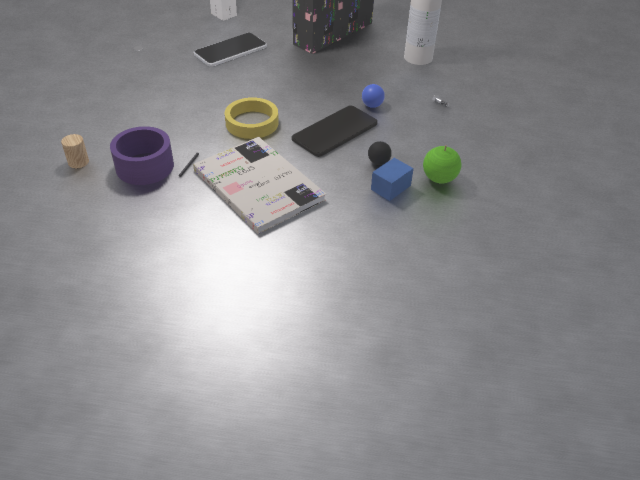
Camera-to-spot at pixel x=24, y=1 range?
151 cm
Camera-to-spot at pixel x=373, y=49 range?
138 cm
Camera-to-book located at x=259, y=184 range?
103 cm
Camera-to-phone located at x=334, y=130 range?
115 cm
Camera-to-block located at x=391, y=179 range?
101 cm
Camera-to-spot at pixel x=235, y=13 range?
148 cm
